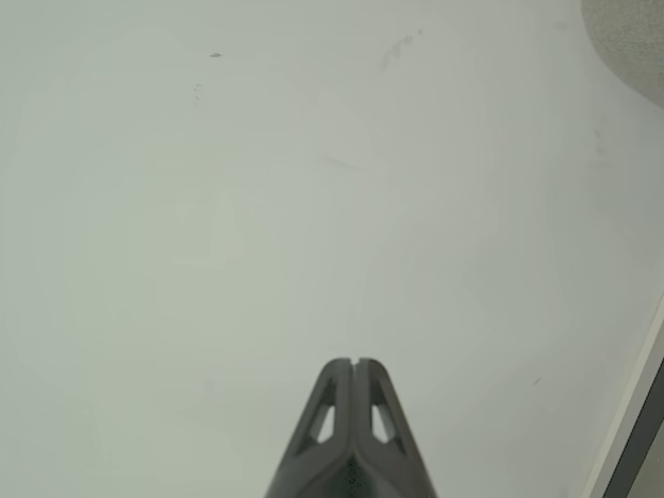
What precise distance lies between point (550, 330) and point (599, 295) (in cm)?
7.1

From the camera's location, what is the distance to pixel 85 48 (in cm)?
51.4

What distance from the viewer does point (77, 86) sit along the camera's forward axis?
0.523 meters

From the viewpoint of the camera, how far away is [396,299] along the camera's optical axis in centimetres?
60.5

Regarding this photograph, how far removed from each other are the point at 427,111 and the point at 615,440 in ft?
1.709

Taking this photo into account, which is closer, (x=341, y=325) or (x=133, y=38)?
(x=133, y=38)

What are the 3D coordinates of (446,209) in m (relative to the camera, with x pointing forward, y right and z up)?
(0.573, 0.120, 0.043)

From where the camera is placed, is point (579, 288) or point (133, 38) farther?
point (579, 288)

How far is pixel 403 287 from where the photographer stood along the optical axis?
1.967ft

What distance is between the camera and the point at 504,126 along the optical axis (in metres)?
0.546

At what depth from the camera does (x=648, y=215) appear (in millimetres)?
583

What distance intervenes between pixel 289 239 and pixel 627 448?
0.562 metres

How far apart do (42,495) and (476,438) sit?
0.608m

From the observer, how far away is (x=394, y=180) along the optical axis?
0.561 meters

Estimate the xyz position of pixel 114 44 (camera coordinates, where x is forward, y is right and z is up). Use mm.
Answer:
(514, -200, 183)

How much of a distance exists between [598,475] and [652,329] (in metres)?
0.241

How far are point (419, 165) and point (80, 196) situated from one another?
35.0 cm

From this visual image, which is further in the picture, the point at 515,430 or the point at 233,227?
the point at 515,430

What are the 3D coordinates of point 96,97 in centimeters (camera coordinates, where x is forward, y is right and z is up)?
(52.7, -22.5, 14.1)

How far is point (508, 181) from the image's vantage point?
0.565 m

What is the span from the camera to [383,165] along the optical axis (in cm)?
55.6
